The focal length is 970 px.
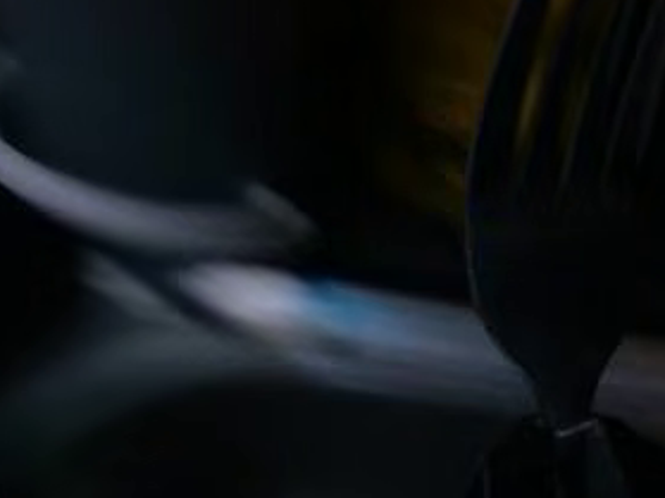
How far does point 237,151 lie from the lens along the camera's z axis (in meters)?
0.361

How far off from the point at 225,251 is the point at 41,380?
0.250ft

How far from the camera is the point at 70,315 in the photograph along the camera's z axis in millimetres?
362

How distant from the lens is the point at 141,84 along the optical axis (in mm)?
334

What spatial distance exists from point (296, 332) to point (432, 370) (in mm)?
51

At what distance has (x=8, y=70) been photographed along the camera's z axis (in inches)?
13.39

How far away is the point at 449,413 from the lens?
13.20 inches

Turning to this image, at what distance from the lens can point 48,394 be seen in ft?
1.127

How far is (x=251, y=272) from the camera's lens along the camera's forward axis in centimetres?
36.2

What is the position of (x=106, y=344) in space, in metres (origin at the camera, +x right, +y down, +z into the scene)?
(-0.078, 0.034, 0.356)

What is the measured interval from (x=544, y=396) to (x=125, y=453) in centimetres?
25.9

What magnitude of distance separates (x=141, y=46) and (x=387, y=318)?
121 mm

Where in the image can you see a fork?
(575, 137)

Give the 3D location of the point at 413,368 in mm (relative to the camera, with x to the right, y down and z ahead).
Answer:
(28, 41, 340)

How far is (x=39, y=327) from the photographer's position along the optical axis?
358 millimetres

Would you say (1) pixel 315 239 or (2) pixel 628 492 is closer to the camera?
(2) pixel 628 492
